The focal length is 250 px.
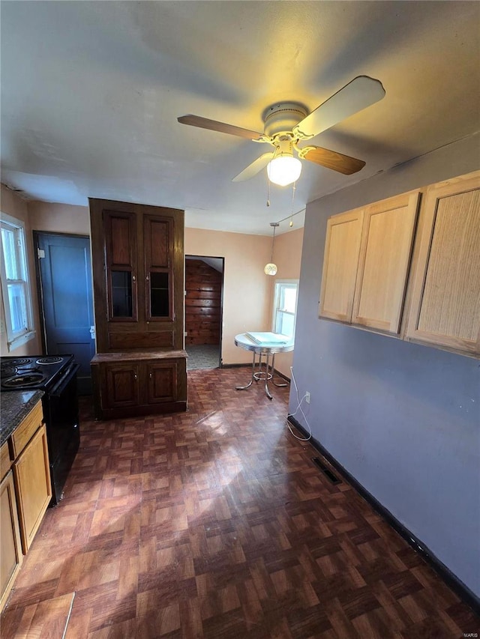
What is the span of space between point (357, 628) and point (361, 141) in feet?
8.19

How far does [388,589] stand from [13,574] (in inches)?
76.6

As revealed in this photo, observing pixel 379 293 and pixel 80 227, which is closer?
pixel 379 293

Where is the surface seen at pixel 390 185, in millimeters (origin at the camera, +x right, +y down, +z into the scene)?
(1048, -935, 1775)

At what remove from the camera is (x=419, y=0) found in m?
0.71

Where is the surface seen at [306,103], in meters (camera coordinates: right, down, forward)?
(0.30, -0.97, 1.14)

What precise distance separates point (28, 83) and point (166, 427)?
278cm

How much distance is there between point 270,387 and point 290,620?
283cm

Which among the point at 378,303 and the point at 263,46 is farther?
the point at 378,303

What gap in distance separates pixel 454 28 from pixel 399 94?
285mm

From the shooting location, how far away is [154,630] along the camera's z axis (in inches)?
45.9

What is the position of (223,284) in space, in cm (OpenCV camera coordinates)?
(-28, -62, 449)

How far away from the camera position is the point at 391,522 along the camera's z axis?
1745mm

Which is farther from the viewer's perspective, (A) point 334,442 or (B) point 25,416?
(A) point 334,442

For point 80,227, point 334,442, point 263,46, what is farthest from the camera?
point 80,227

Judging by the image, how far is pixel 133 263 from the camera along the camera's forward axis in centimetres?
290

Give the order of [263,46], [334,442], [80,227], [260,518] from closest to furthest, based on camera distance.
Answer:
[263,46] < [260,518] < [334,442] < [80,227]

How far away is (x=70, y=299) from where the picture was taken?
3234mm

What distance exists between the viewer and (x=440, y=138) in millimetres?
1371

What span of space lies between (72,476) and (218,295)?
15.2 ft

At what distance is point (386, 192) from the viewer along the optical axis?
1.80 meters

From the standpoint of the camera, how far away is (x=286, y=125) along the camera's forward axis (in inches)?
45.9

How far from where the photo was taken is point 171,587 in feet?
4.38
